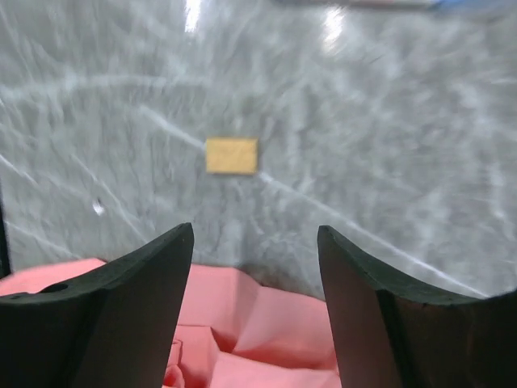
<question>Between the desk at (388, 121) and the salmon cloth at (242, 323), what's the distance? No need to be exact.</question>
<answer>18 centimeters.</answer>
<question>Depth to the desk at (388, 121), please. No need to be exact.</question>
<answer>20 centimeters.</answer>
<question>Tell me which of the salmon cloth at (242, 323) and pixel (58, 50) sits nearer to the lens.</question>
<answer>Pixel (58, 50).</answer>
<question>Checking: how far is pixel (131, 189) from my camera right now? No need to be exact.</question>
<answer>23 centimeters.</answer>
